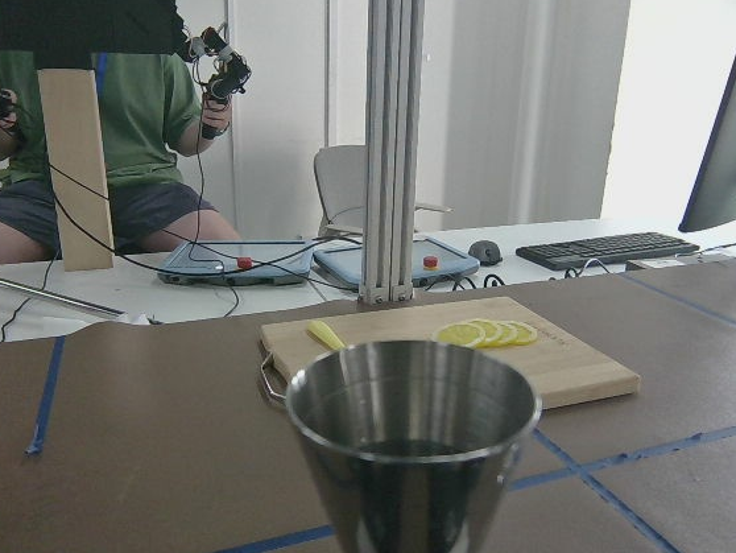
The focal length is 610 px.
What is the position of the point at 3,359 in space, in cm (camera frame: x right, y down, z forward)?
(-38.3, 8.7, 64.0)

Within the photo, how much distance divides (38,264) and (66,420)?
884mm

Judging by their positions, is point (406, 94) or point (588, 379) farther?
point (406, 94)

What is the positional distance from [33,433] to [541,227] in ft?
4.766

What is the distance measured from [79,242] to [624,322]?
1027 millimetres

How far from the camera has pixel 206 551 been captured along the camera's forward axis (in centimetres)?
39.4

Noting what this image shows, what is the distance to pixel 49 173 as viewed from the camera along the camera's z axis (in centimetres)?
118.9

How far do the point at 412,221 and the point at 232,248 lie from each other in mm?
617

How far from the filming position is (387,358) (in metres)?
0.232

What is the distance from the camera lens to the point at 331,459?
0.181m

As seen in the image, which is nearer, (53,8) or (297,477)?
(297,477)

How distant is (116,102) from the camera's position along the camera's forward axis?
156.6 centimetres

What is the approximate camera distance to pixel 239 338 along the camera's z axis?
0.704m

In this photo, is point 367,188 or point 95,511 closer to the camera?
point 95,511

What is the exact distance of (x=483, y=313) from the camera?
752 millimetres

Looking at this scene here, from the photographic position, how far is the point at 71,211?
121.5cm

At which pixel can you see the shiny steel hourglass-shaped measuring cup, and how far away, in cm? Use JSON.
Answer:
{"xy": [406, 465], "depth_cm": 17.2}

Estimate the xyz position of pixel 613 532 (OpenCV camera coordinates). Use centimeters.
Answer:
(16.7, 17.4, 41.9)
